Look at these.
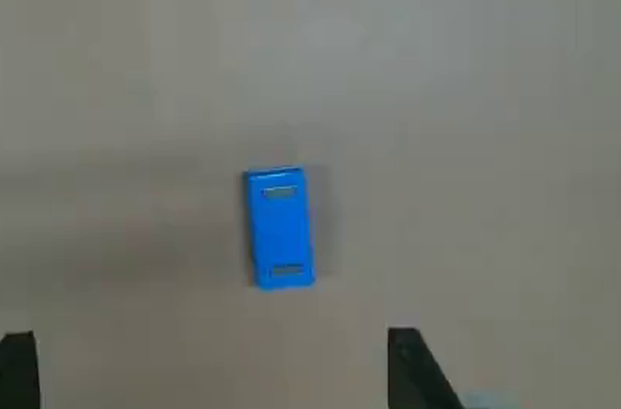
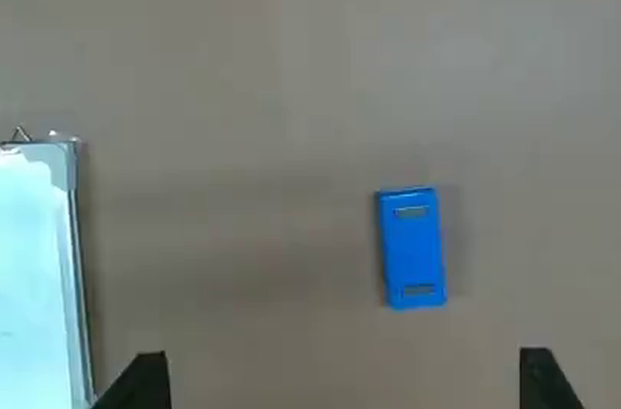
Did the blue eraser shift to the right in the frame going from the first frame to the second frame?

yes

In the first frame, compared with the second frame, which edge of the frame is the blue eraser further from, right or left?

right

